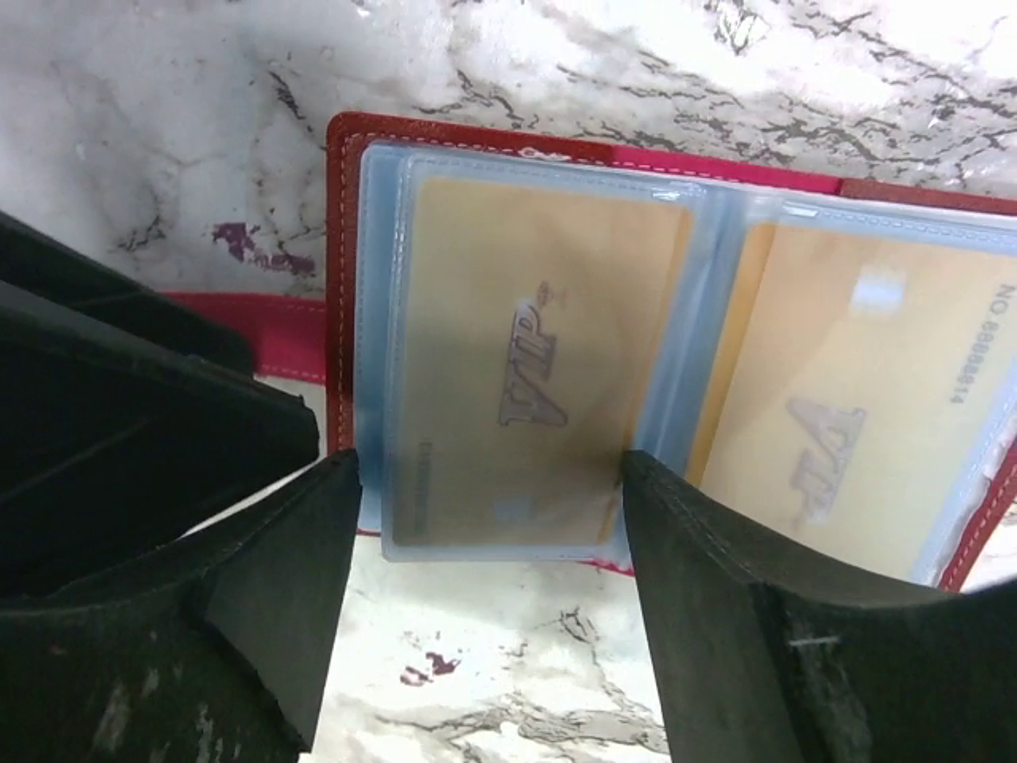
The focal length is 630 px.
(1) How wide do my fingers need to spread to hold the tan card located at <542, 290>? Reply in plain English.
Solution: A grasp on the tan card located at <542, 290> requires a jaw opening of about 52 millimeters.
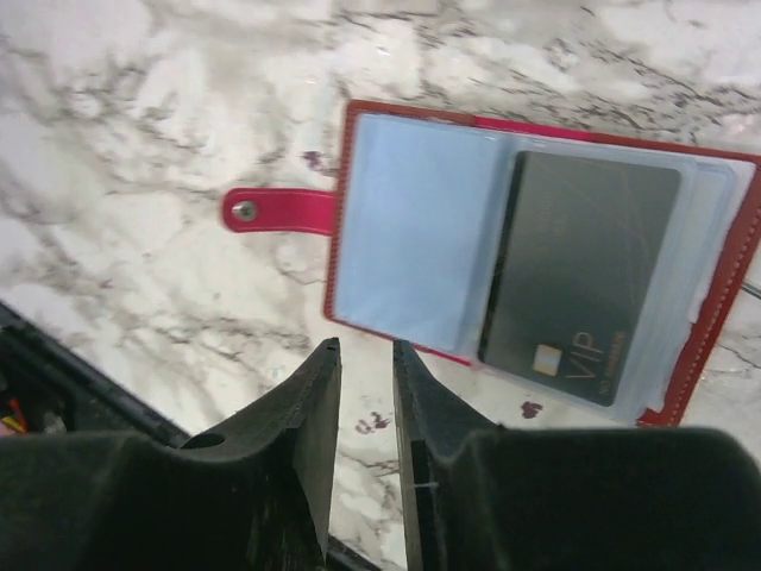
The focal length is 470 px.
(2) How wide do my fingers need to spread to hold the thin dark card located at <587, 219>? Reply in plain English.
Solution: A grasp on the thin dark card located at <587, 219> requires a jaw opening of about 53 millimeters.
